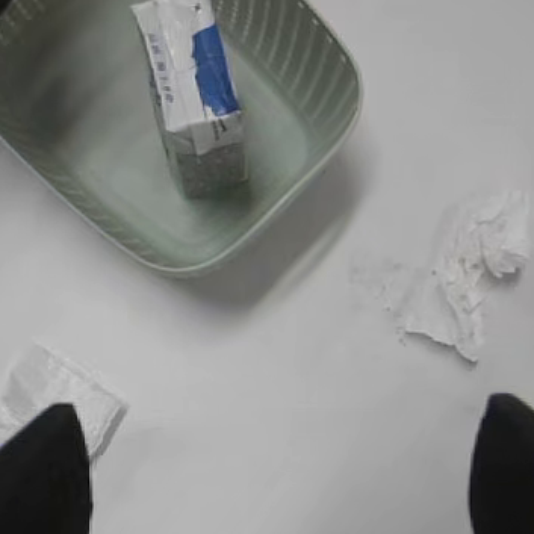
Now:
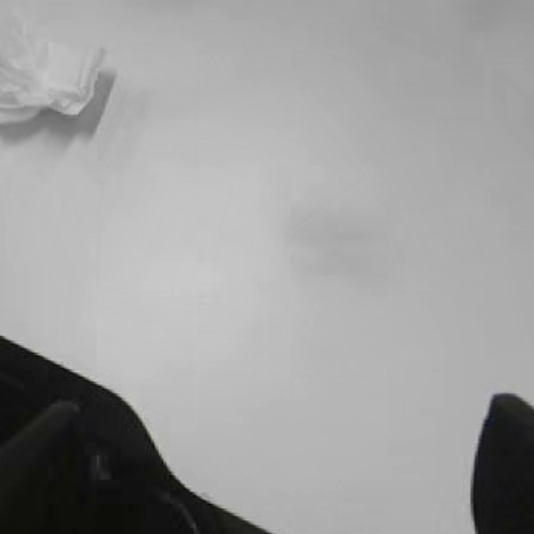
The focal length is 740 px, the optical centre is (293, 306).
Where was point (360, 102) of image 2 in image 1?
[340, 479]
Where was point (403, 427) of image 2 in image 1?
out of view
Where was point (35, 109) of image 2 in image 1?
hidden
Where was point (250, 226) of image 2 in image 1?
out of view
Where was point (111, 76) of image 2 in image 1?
[123, 411]
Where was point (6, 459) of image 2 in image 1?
on the gripper
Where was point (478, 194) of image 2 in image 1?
out of view
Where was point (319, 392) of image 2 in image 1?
out of view
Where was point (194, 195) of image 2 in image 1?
out of view
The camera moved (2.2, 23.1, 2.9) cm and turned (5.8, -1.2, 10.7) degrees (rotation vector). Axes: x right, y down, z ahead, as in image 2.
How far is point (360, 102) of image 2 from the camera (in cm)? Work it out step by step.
In image 1: (340, 479)
Lens distortion: small
Corrected for the turn = (340, 479) rotated by (-5.8, 1.2, -10.7) degrees = (397, 546)
Shift in y = 546 - 102 = 444 px
Pixels from centre = 546 - 306 = 240 px
Depth = (focal length · move down - pixels from centre · move ahead) / shift = (740 · 23.1 - 240 · 2.9) / 444 = (17094 - 696) / 444 = 16398 / 444 = 36.9 cm
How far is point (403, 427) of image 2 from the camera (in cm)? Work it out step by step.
In image 1: out of view, so can't triangulate
Depth by eye ≈ 33.6 cm
